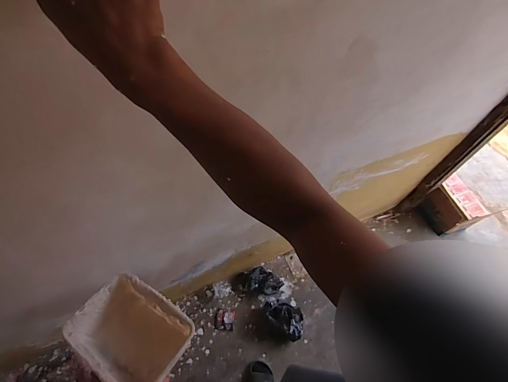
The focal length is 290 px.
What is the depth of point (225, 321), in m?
1.344
